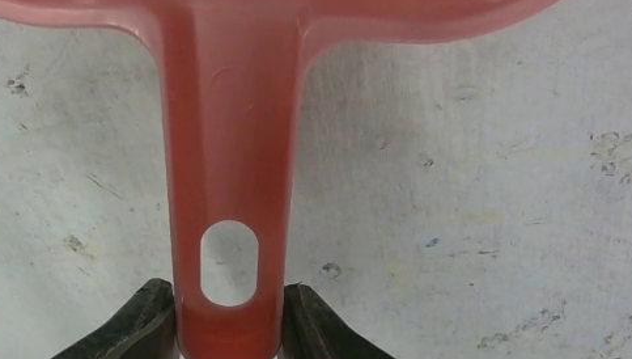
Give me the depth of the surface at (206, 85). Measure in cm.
11.5 centimetres

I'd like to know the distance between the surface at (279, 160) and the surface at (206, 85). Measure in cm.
2.2 centimetres

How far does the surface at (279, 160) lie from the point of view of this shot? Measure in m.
0.122 metres

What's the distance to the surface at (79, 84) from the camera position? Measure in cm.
14.1 centimetres

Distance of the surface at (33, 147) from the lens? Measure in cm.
15.2 centimetres

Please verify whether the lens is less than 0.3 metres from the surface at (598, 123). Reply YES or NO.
YES

